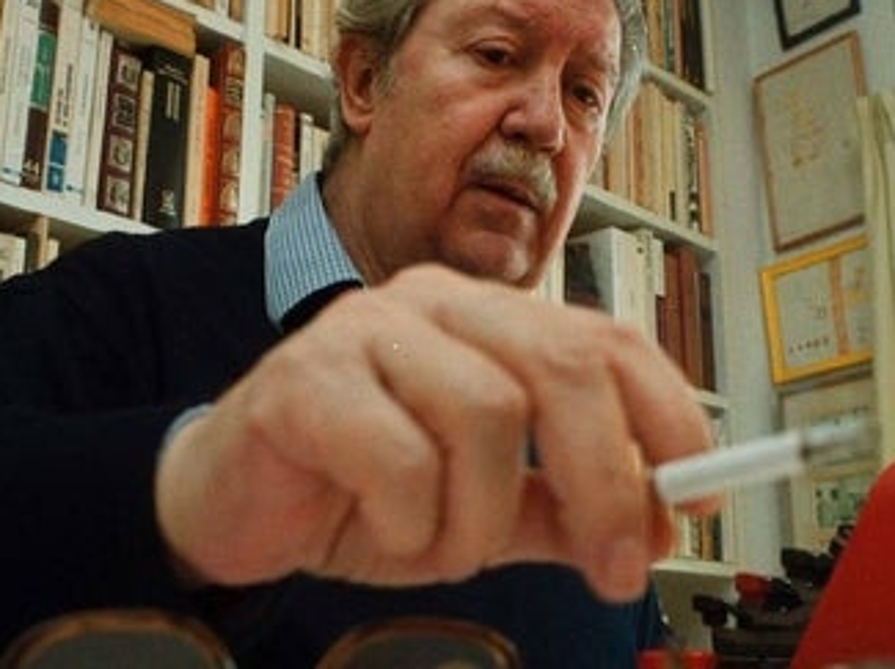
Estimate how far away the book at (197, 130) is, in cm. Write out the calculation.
Endpoints: (205, 56), (194, 225)
Real span ≈ 22.8 cm
Span in pixels = √((205 − 194)² + (225 − 56)²) = 169 px
Focal length ≈ 1150 px
Distance from the camera = focal length × real span / span in pixels = 1150 × 22.8 / 169 = 155.1 cm
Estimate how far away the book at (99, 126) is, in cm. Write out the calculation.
Endpoints: (105, 31), (87, 202)
Real span ≈ 21.7 cm
Span in pixels = √((105 − 87)² + (202 − 31)²) = 172 px
Distance from the camera = focal length × real span / span in pixels = 1150 × 21.7 / 172 = 145.1 cm
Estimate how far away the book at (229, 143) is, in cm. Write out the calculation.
Endpoints: (229, 43), (228, 223)
Real span ≈ 24.9 cm
Span in pixels = √((229 − 228)² + (223 − 43)²) = 180 px
Distance from the camera = focal length × real span / span in pixels = 1150 × 24.9 / 180 = 159.1 cm
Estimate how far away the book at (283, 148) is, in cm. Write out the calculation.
Endpoints: (277, 101), (275, 208)
Real span ≈ 15.7 cm
Span in pixels = √((277 − 275)² + (208 − 101)²) = 107 px
Distance from the camera = focal length × real span / span in pixels = 1150 × 15.7 / 107 = 168.7 cm
